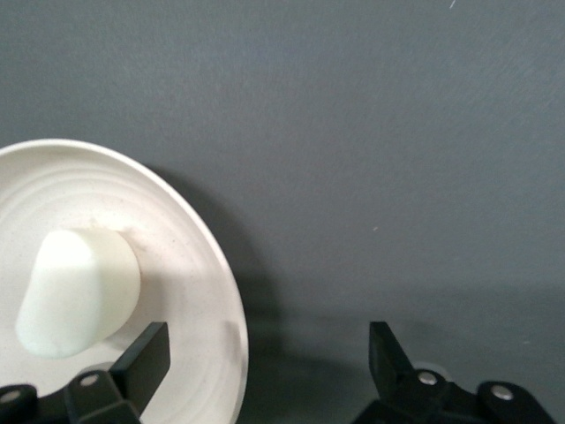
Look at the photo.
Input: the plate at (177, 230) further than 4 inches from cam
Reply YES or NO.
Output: YES
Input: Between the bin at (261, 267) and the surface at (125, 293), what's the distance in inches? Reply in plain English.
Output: This photo doesn't show any bin.
